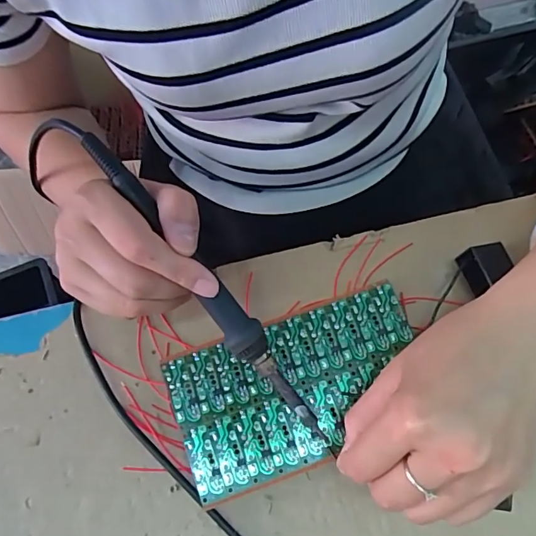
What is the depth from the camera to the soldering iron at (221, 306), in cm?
26.1
